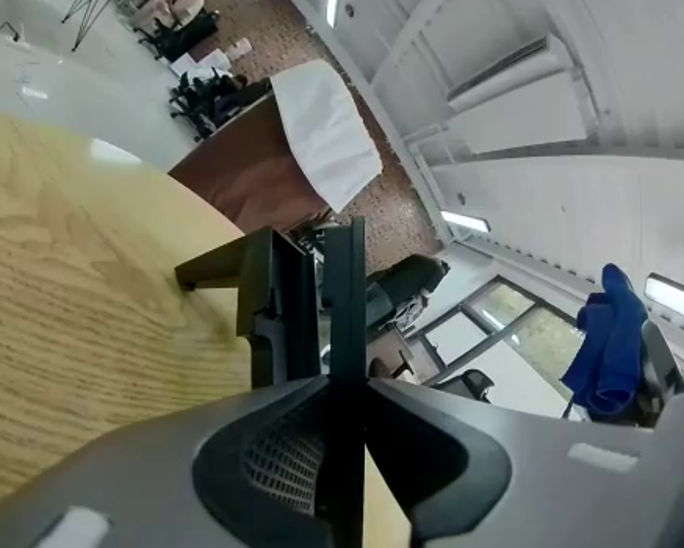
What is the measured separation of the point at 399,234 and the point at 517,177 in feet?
7.939

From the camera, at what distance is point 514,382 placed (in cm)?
224.0

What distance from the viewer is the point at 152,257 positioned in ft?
0.514

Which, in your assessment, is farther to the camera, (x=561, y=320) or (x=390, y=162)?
(x=390, y=162)

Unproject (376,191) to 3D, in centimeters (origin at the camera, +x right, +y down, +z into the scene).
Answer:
(62.5, -149.7, 411.8)

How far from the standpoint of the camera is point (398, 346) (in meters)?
1.986

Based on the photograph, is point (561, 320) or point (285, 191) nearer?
point (285, 191)

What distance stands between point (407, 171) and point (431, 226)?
47.65 inches

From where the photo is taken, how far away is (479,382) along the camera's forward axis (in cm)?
148.3

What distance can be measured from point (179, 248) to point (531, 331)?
360.7 centimetres

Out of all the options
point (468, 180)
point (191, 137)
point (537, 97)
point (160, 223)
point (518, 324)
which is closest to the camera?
point (160, 223)

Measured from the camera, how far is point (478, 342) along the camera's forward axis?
2.909 metres

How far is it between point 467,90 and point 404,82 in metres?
1.625

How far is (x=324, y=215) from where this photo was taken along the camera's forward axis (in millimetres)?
3672

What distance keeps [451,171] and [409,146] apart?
871 millimetres

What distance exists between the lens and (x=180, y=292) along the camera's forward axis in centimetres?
16.7

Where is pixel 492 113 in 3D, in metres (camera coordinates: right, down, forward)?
(1.363, -1.450, 1.663)

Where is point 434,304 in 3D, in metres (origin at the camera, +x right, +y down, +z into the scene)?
(1.466, 0.491, 3.595)

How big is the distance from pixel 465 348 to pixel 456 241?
2.343 m

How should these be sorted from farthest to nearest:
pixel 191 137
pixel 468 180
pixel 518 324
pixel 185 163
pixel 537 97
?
1. pixel 468 180
2. pixel 518 324
3. pixel 191 137
4. pixel 537 97
5. pixel 185 163

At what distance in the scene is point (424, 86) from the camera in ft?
8.487

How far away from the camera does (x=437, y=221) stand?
174.04 inches

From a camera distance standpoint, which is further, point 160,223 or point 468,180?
point 468,180
